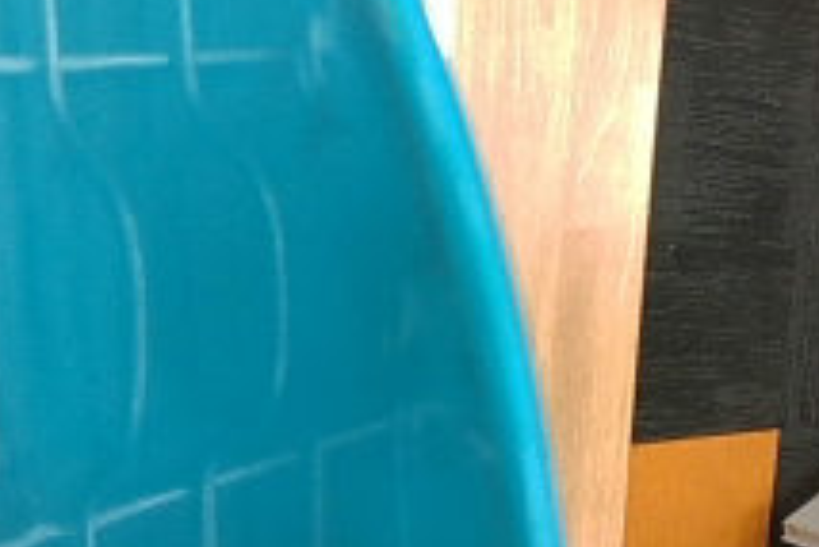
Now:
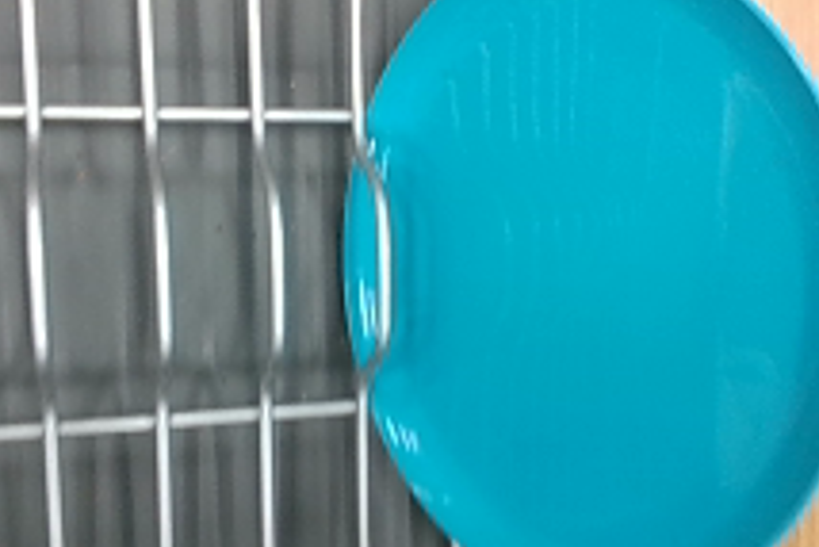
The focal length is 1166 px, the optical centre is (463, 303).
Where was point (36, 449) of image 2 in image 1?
out of view
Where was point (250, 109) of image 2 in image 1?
out of view
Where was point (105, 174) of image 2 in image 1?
out of view
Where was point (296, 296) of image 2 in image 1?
out of view
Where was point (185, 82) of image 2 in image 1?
out of view
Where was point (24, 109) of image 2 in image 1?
out of view
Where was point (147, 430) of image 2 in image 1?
out of view
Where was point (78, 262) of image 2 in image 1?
out of view
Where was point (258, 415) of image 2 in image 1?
out of view
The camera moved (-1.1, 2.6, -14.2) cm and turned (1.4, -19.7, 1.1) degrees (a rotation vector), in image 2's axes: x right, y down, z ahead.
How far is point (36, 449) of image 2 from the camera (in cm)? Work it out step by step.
In image 1: out of view, so can't triangulate
Depth by eye ~ 35.2 cm
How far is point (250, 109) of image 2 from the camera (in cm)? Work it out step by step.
In image 1: out of view, so can't triangulate
Depth by eye ~ 35.2 cm
